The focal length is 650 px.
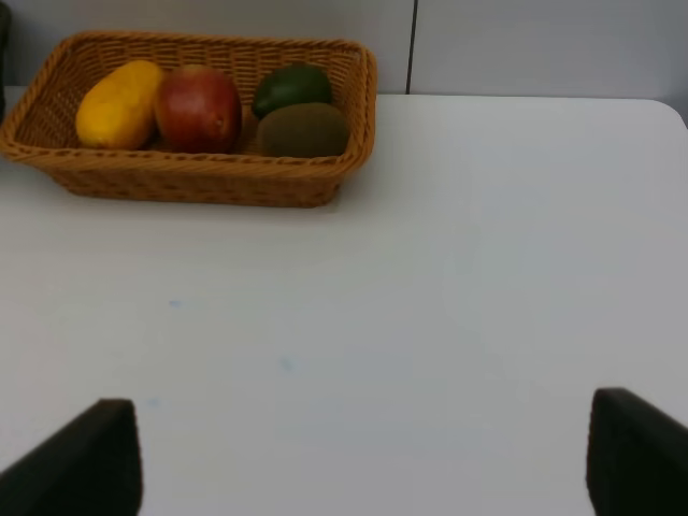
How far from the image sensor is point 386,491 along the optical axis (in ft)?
1.248

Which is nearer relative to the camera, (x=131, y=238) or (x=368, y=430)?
(x=368, y=430)

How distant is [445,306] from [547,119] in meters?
0.274

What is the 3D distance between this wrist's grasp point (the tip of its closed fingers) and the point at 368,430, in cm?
29.8

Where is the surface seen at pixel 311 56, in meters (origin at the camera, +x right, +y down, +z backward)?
(-0.029, -0.199, -0.627)

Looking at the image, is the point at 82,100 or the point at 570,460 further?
the point at 82,100

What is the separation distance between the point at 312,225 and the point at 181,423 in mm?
200

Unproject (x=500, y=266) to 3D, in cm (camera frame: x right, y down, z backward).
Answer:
(12.4, 0.3, -50.8)

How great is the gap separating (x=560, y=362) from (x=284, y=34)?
0.408 m

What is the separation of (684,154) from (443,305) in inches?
12.03

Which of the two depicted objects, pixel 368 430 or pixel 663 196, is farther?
pixel 663 196

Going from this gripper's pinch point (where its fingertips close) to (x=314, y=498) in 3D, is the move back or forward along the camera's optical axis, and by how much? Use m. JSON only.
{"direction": "forward", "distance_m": 0.258}

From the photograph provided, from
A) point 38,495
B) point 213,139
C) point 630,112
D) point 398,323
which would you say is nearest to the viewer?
point 38,495

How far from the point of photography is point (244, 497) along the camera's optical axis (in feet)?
1.240

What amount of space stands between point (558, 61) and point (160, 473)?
52.9cm

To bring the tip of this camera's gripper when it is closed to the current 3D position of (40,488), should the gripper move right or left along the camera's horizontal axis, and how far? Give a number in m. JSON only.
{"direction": "left", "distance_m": 0.047}

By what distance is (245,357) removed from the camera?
446mm

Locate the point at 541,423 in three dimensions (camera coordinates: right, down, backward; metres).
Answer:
(0.126, 0.101, -0.412)

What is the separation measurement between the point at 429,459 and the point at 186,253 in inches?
9.80

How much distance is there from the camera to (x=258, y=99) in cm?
57.9

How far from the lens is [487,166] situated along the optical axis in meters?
0.595

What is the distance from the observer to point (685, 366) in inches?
17.46

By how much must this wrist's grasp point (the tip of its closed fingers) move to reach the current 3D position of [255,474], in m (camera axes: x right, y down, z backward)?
(-0.056, 0.095, -0.268)

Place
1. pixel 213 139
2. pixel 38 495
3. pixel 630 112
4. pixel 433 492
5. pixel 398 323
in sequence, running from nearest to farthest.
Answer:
1. pixel 38 495
2. pixel 433 492
3. pixel 398 323
4. pixel 213 139
5. pixel 630 112

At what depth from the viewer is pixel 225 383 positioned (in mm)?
432

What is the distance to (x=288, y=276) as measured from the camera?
499mm

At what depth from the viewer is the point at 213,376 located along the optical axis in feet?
1.427
